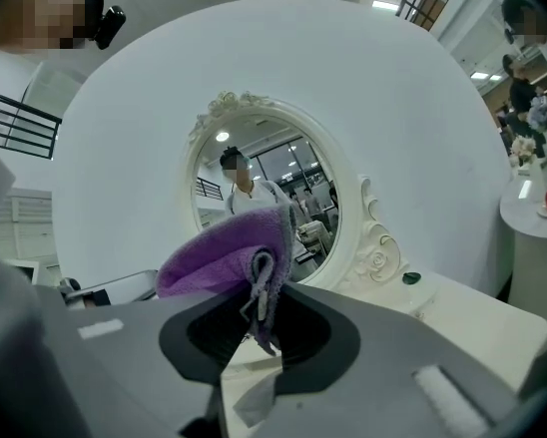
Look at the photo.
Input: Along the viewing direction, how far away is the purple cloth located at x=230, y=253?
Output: 103 millimeters
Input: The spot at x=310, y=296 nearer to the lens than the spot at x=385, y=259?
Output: yes
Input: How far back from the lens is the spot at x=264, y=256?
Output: 99 millimeters
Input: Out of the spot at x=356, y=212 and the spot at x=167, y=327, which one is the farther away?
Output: the spot at x=356, y=212
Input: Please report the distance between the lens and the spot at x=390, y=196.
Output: 389 millimeters
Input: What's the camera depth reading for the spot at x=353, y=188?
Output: 398 millimeters
